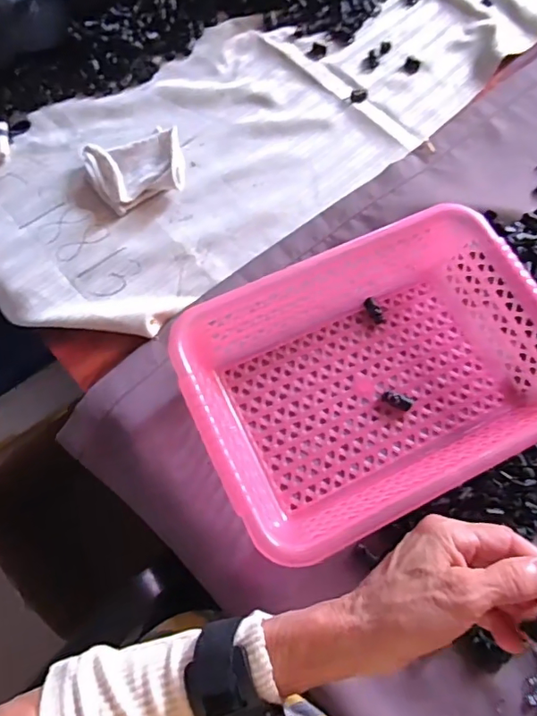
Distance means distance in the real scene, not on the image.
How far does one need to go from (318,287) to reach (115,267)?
8.29 inches

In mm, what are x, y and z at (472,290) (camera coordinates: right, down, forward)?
(196, -65, 491)

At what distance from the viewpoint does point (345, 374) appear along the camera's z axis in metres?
0.488

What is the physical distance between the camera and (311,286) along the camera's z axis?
18.40 inches

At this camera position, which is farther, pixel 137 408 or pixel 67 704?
pixel 137 408

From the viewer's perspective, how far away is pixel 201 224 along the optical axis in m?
0.540

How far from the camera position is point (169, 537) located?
1.479 ft

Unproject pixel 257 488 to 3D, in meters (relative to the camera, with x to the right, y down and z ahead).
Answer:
(-0.009, 0.113, 0.447)

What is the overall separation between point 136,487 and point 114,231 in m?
0.264

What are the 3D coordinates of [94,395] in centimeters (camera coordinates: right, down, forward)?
(-16.0, 3.4, 47.1)

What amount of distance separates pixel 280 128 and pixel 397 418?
361mm

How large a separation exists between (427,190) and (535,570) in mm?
411

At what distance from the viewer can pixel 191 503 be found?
447 mm

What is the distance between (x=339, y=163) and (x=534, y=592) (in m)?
0.470

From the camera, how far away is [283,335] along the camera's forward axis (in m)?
0.495

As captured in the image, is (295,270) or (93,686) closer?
(93,686)

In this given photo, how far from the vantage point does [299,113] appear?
60.1 cm

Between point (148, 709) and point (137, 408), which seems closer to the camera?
point (148, 709)

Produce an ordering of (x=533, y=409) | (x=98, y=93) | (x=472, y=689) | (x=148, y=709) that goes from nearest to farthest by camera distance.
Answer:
(x=148, y=709), (x=472, y=689), (x=533, y=409), (x=98, y=93)

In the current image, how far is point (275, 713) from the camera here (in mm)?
289

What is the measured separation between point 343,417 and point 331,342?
0.248ft

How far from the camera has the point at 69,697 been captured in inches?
11.17

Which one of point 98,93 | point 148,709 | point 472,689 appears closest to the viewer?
point 148,709
